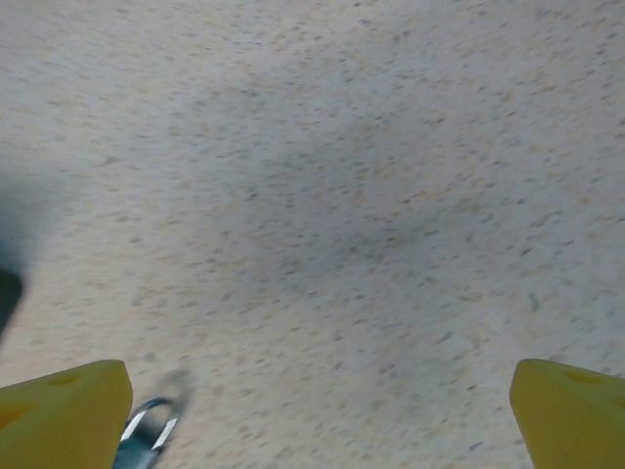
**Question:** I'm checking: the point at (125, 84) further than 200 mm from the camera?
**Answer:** Yes

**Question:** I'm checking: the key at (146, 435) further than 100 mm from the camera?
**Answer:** Yes

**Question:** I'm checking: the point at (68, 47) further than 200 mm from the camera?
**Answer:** Yes

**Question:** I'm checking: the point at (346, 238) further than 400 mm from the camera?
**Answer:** No

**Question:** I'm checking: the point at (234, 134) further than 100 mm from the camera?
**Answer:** Yes

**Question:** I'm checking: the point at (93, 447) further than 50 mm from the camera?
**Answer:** Yes

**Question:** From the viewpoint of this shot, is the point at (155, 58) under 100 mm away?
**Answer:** No

